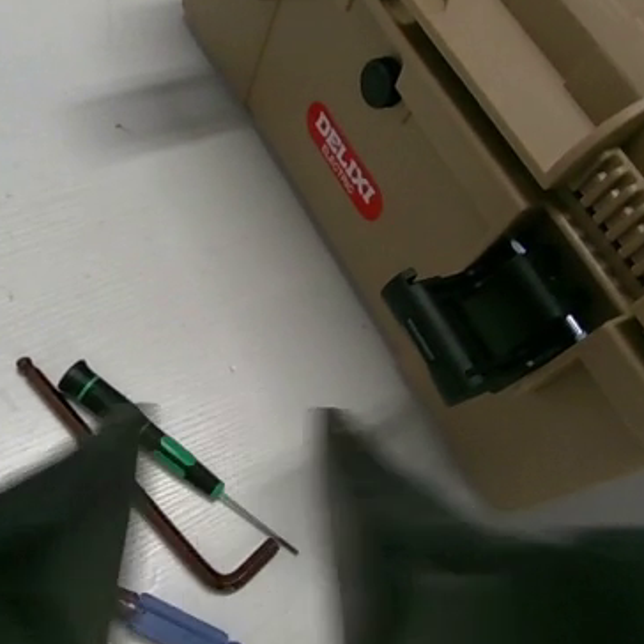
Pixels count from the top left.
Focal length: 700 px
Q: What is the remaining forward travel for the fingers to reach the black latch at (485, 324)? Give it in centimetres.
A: 8.8 cm
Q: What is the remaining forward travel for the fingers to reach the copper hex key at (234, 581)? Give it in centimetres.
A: 4.1 cm
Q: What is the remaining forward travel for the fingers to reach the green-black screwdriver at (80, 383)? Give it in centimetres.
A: 12.5 cm
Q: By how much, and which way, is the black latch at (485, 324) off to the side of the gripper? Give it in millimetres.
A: Right by 91 mm
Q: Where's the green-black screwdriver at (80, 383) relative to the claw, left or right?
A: Left
